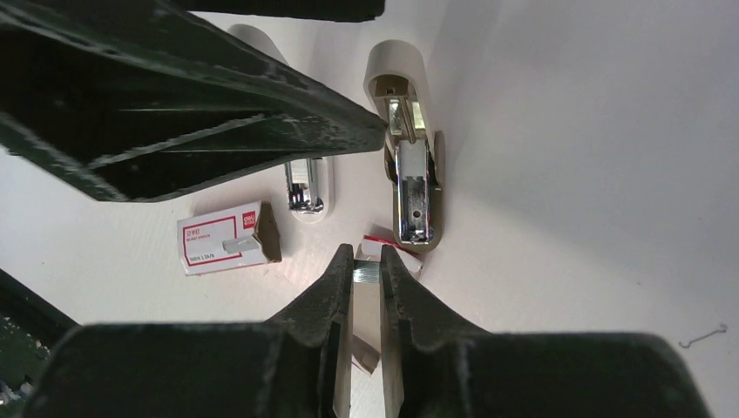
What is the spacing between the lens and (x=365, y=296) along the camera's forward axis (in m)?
0.22

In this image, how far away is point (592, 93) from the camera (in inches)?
6.99

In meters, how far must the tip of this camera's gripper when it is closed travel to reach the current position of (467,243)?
0.08

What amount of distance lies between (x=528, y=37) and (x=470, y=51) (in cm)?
2.8

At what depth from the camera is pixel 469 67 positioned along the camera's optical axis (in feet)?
0.63

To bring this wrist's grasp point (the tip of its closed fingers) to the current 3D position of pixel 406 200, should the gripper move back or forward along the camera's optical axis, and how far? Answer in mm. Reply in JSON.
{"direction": "forward", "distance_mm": 46}

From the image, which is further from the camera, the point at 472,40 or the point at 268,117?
the point at 472,40

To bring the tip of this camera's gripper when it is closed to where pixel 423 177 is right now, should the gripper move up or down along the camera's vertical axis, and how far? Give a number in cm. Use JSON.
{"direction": "up", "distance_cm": 3.3}

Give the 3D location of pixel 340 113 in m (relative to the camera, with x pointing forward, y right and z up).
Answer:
(0.101, -0.009, 0.026)

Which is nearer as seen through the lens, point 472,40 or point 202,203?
point 472,40

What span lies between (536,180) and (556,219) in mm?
22

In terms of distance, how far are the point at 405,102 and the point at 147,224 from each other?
0.733 feet

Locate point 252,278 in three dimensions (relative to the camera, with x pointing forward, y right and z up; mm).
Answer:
(250, -81, -46)

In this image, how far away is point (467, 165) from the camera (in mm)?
199

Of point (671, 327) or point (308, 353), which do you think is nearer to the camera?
point (308, 353)

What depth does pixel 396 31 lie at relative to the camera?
0.662 ft

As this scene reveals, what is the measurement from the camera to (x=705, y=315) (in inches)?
6.87

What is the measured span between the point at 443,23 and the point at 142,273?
270mm

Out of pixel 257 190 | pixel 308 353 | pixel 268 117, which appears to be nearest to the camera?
pixel 308 353

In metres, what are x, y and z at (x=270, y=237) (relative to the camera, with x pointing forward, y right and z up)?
(0.231, -0.063, -0.017)

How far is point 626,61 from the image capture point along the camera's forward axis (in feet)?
0.56

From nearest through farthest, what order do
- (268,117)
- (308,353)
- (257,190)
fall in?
(308,353) < (268,117) < (257,190)

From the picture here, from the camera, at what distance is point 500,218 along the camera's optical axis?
197 millimetres

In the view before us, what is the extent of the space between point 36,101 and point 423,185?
15.1 cm

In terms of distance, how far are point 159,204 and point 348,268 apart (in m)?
0.21

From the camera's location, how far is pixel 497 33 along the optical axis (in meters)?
0.19

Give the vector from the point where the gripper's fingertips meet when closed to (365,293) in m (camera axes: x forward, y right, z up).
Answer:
(0.074, -0.002, -0.033)
